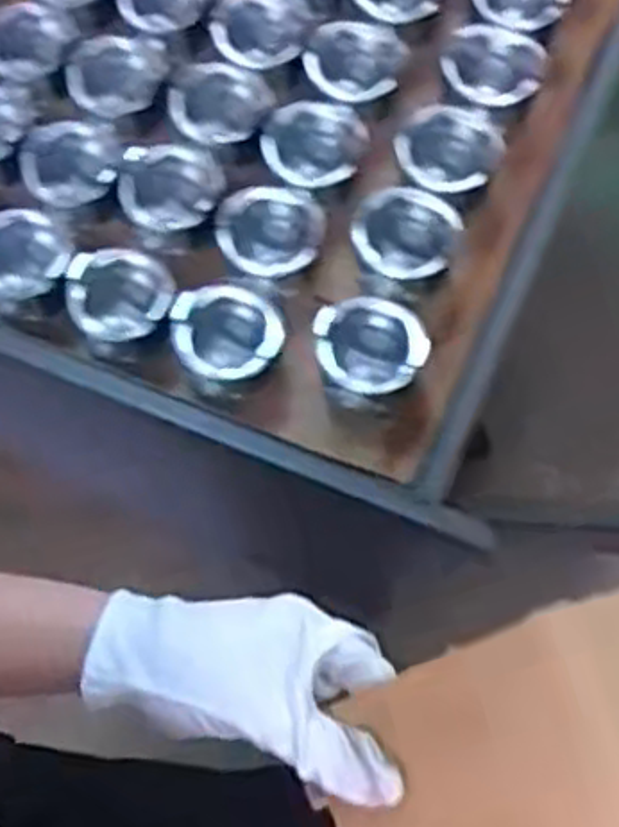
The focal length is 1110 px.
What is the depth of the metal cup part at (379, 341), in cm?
92.0
